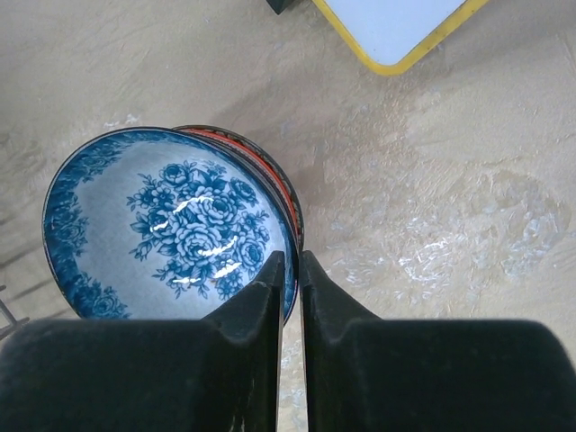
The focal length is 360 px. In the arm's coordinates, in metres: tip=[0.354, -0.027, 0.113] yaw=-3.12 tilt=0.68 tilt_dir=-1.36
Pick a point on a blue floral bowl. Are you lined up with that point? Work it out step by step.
Blue floral bowl: pixel (160, 224)
Where the gripper would land if lowered vertically: (314, 210)
Gap right in the image ≈ -0.078 m
Gap up in the image ≈ 0.004 m
Image right, in the arm's axes = (cos(yaw), sin(yaw)) = (cos(-3.12), sin(-3.12)) = (-1.000, -0.022)
Image up, in the arm's axes = (-sin(yaw), cos(yaw)) = (0.022, -1.000)
Move = gap right × image right + gap up × image up = -0.078 × (-1.000, -0.022) + 0.004 × (0.022, -1.000) = (0.078, -0.002) m
Target = tip + move = (0.354, -0.027) + (0.078, -0.002) = (0.432, -0.029) m
Length of the move = √(0.078² + (-0.002)²) = 0.078 m
Lined up (within 0.02 m)? 0.078 ≥ 0.02, so no
